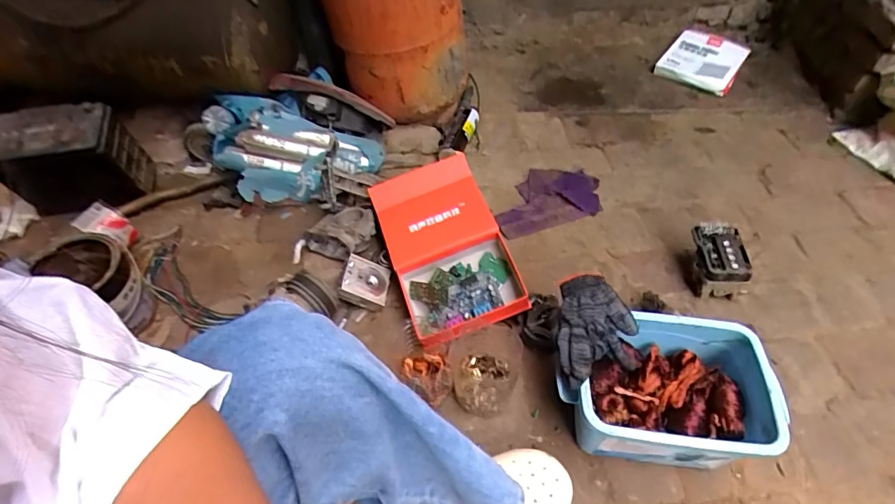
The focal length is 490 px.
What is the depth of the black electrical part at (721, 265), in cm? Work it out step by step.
Edges: (720, 222), (720, 297)
True span: about 14.3 cm
Span in pixels = 297 - 222 = 75 px
Depth = focal length * true span / span in pixels = 490 * 14.3 / 75 = 93.4 cm
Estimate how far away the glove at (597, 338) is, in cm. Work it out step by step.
Edges: (578, 275), (578, 388)
True span: about 17.2 cm
Span in pixels = 388 - 275 = 113 px
Depth = focal length * true span / span in pixels = 490 * 17.2 / 113 = 74.6 cm
